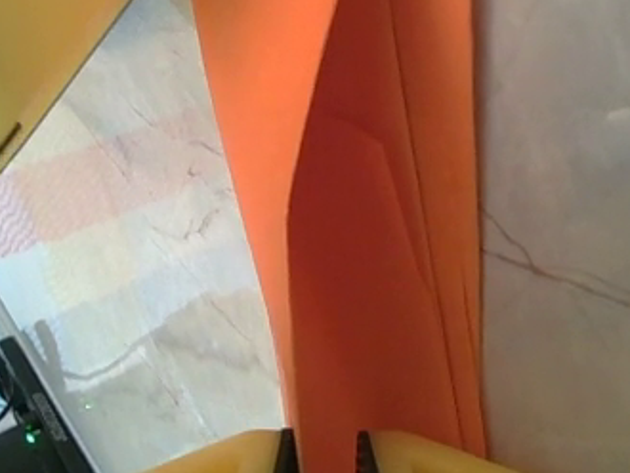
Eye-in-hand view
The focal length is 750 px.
Estimate how far from the lens the spot at (100, 210) is. 195 mm
What's the depth to the long creased strip located at (371, 107)? 78 mm
200 mm: is the spot at (503, 191) farther than that from the camera? Yes or no? no
